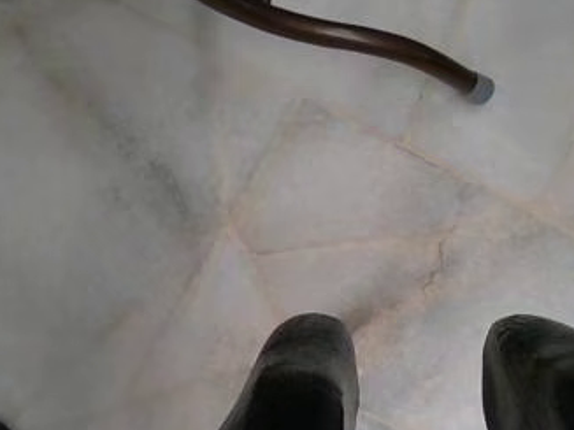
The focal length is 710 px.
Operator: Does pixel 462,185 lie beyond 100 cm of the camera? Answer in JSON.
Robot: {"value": false}
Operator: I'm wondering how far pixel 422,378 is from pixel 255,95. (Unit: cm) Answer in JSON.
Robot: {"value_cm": 31.8}
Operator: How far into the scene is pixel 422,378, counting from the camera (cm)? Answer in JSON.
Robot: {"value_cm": 63.7}
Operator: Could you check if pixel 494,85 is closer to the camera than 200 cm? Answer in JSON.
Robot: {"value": true}
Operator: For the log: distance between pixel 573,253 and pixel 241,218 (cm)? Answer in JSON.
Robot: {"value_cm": 31.5}
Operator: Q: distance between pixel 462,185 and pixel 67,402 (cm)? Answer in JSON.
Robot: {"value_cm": 42.4}
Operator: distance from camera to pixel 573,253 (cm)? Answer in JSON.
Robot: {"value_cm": 65.8}
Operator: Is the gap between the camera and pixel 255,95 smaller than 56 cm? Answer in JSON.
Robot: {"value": false}
